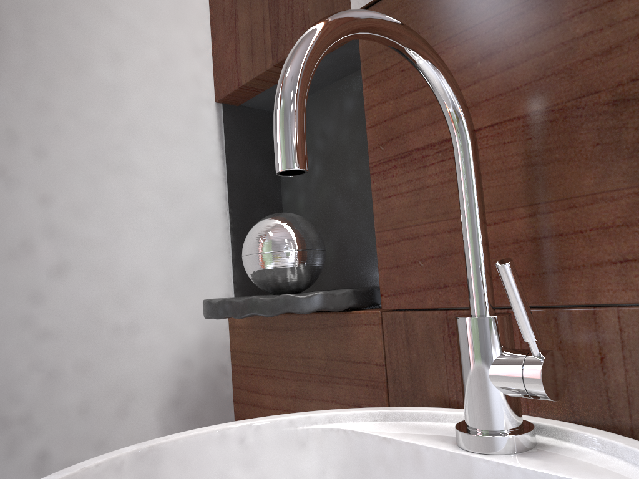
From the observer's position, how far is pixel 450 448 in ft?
1.34

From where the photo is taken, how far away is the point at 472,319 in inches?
15.9

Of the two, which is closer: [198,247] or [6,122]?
[6,122]

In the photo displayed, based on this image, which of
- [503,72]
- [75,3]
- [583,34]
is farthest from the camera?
[75,3]

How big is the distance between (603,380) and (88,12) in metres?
0.73

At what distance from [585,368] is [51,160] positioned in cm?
62

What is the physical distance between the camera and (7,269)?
638mm

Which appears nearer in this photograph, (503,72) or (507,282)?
(507,282)

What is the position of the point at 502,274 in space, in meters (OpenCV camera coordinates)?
(0.12, 0.02, 0.36)

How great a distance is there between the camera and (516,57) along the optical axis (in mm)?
450

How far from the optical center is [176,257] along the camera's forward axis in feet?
2.53

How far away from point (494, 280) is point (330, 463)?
8.6 inches

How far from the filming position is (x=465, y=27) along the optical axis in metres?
0.49

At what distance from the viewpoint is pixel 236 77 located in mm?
790

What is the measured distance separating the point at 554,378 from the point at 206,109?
2.06 ft

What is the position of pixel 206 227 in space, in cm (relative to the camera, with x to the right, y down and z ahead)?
(-16, -2, 81)

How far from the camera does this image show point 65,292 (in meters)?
0.67

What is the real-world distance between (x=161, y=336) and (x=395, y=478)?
409 millimetres

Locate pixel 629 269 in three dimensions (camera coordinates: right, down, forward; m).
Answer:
(0.22, 0.02, 0.38)

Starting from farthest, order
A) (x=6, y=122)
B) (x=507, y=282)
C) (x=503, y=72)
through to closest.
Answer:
(x=6, y=122) → (x=503, y=72) → (x=507, y=282)

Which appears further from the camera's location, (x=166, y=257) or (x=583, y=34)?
(x=166, y=257)

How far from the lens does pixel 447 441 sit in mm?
425

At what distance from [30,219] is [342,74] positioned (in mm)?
445
